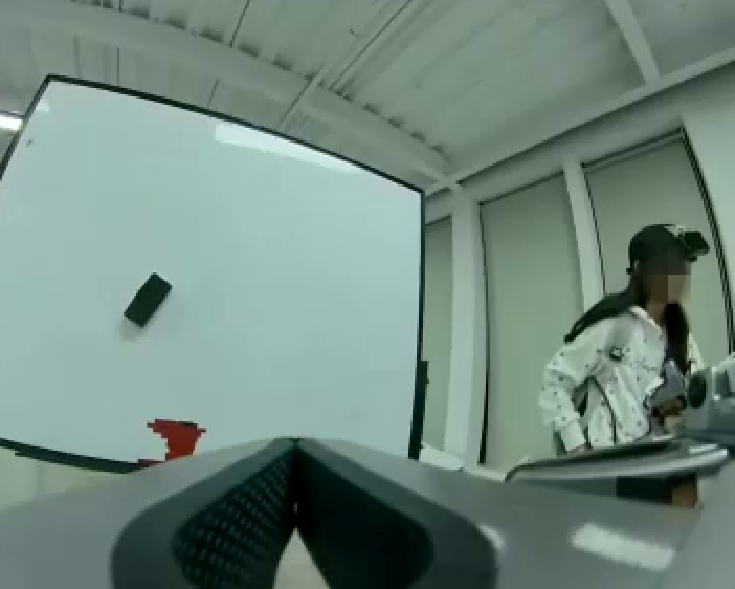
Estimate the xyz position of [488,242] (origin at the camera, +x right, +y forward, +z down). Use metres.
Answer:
(0.912, 2.350, -0.384)

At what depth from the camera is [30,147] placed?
383 mm

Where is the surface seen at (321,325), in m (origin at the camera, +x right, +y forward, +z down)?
(-0.104, 0.721, 0.073)

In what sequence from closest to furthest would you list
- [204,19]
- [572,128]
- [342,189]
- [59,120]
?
1. [59,120]
2. [342,189]
3. [204,19]
4. [572,128]

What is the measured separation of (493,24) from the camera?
51.59 inches

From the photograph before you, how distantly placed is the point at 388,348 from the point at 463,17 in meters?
1.64

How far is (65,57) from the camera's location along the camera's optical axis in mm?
1098

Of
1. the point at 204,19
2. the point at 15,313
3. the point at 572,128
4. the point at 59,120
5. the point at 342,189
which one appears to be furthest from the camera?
the point at 572,128

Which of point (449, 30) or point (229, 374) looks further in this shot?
point (449, 30)

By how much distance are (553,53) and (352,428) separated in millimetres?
2086

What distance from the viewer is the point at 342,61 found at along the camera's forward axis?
1.55 meters

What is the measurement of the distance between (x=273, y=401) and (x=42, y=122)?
0.81m

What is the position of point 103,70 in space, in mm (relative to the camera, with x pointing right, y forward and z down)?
(-1577, 1282, -1445)

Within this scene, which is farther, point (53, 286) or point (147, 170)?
point (147, 170)

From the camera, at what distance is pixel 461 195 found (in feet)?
8.05

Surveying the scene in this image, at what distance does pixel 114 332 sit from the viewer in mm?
470

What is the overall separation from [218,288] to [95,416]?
356 mm

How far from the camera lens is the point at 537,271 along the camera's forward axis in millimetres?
2067

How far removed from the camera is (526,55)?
1.47 metres

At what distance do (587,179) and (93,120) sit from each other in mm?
2526

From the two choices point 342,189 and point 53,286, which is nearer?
point 53,286

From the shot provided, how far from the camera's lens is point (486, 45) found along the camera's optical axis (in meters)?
1.44

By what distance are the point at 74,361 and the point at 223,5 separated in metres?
1.75
